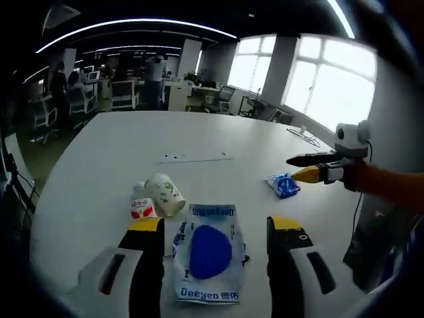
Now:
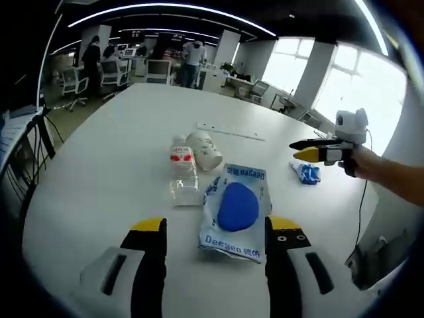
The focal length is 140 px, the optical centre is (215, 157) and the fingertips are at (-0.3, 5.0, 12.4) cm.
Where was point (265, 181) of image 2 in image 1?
[235, 218]
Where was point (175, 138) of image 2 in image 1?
[135, 185]
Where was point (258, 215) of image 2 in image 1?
[231, 257]
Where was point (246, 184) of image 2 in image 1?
[215, 225]
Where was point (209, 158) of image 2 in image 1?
[170, 204]
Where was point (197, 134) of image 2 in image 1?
[155, 179]
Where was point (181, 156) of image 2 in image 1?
[140, 212]
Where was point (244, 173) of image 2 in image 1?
[211, 212]
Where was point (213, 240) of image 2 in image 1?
[189, 291]
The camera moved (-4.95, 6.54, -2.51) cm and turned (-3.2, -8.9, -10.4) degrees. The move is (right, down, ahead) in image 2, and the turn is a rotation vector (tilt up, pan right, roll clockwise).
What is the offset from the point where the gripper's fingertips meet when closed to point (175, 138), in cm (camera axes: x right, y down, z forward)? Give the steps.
Same point in image 1: (135, 185)
Lens distortion: too large to triangulate
Estimated depth ≈ 33.4 cm
Right of the camera ≈ -10.0 cm
Down from the camera ≈ -4.8 cm
From the fingertips = (right, down, depth) - fingertips = (-10.0, -4.8, 33.4) - (-0.3, 5.0, 12.4) = (-9.7, -9.8, 21.0) cm
Would closing now pinch that exact spot? no
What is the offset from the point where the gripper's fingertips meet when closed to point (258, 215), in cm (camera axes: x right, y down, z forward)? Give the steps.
Same point in image 1: (231, 257)
Lens distortion: too large to triangulate
Estimated depth ≈ 23.4 cm
Right of the camera ≈ 7.8 cm
Down from the camera ≈ 10.7 cm
From the fingertips = (right, down, depth) - fingertips = (7.8, 10.7, 23.4) - (-0.3, 5.0, 12.4) = (8.1, 5.7, 11.0) cm
Would closing now pinch that exact spot? no
